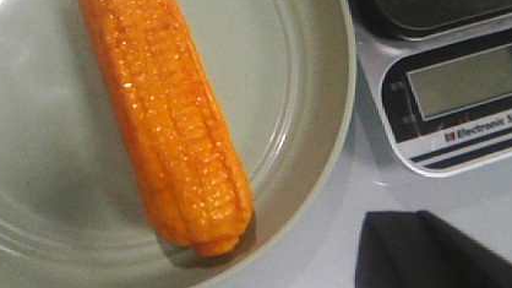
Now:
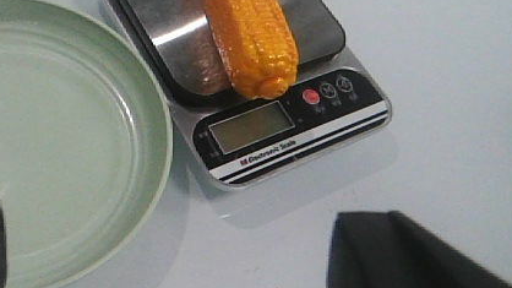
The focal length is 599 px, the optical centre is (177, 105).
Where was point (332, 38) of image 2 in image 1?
out of view
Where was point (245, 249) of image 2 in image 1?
hidden
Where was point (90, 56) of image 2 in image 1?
out of view
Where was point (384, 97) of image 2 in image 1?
out of view
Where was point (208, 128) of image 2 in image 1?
[407, 75]
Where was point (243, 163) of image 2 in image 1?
[448, 138]
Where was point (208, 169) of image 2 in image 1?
[396, 142]
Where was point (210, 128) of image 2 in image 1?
[408, 76]
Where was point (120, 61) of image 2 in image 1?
out of view
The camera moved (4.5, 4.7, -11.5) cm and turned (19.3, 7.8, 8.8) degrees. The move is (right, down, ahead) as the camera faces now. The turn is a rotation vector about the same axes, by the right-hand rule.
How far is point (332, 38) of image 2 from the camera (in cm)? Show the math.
Match in image 1: out of view, so can't triangulate
Estimated depth ≈ 41.2 cm
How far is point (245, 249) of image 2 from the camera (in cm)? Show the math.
Match in image 1: hidden, so can't triangulate
Estimated depth ≈ 35.5 cm
